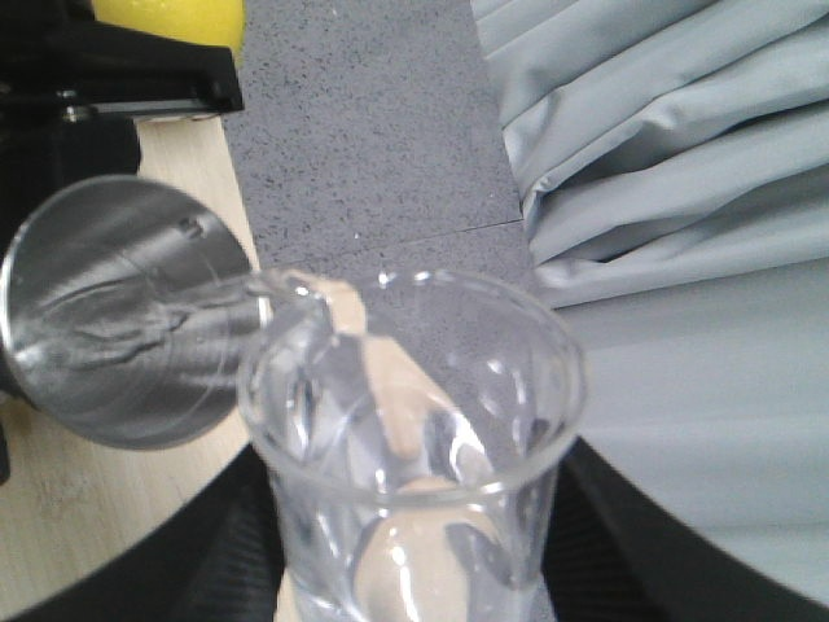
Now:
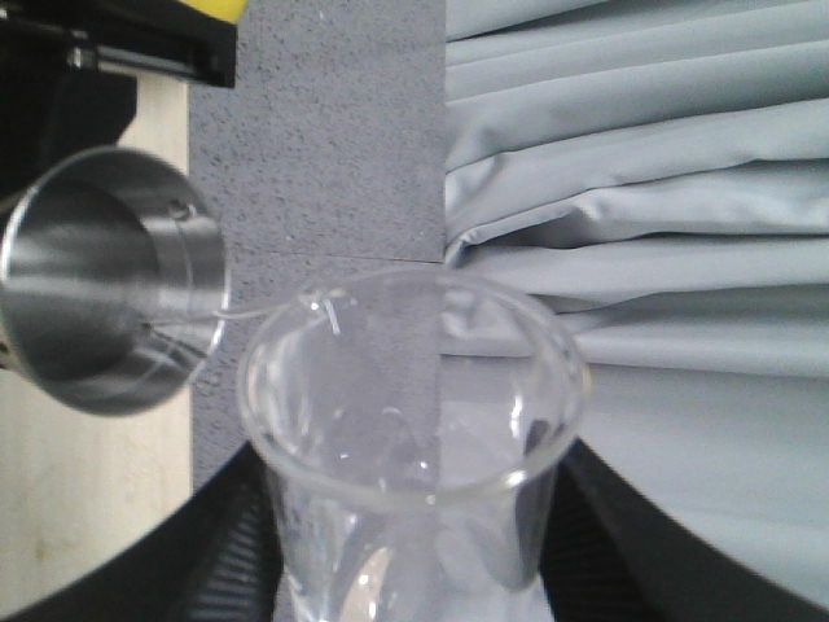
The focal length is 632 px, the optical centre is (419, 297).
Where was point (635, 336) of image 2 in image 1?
[746, 238]
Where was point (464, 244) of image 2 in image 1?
[538, 194]
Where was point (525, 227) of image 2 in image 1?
[597, 158]
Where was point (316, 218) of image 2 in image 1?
[380, 209]
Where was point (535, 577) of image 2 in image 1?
moved
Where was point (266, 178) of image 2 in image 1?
[320, 185]
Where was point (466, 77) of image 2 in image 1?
[498, 24]
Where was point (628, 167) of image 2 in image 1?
[692, 62]
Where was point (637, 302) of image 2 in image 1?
[740, 202]
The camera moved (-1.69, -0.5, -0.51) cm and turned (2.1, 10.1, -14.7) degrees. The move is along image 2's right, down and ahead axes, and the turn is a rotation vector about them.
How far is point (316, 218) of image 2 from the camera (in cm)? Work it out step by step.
In image 1: (380, 209)
Lens distortion: small
Corrected for the turn = (380, 209) rotated by (-2.1, -10.1, 14.7) degrees = (289, 209)
Parallax in x = 289 - 316 = -27 px
Pixels from centre = 289 - 419 = -130 px
Depth = (focal length · move right - pixels from centre · move ahead) / parallax = (632 · (-1.69) - (-130) · (-0.51)) / (-27) = (-1068.08 - 66.3) / (-27) = -1134.38 / (-27) = 42.0 cm
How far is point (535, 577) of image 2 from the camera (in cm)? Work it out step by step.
In image 1: it moved, so can't triangulate
Depth ≈ 12.0 cm
